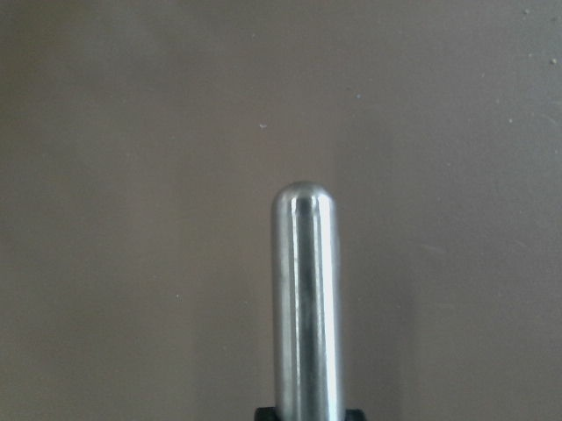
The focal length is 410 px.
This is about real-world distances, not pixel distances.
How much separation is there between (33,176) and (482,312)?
227mm

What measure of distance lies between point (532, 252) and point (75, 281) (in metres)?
0.22

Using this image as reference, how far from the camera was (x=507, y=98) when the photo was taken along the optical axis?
0.674 ft

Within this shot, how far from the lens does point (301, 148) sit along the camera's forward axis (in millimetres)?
202

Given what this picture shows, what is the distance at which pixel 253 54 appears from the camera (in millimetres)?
206

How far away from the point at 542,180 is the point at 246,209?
147 mm

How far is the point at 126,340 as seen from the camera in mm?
193

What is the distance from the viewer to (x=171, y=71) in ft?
0.67

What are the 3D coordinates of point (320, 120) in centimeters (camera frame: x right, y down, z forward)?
(1.9, -4.6, 20.4)

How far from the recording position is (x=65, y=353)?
0.19m

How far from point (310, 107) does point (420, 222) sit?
7.8 centimetres

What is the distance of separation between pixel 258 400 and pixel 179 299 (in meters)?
0.06

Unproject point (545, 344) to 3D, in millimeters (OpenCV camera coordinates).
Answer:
(126, 63, 194)

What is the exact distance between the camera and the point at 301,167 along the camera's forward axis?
20.1cm

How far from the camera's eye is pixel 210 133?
0.20 meters

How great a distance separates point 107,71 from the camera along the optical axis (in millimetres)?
205

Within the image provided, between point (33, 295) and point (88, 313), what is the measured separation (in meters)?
0.03

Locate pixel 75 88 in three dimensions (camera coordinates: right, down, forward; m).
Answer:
(-0.103, -0.063, 0.204)
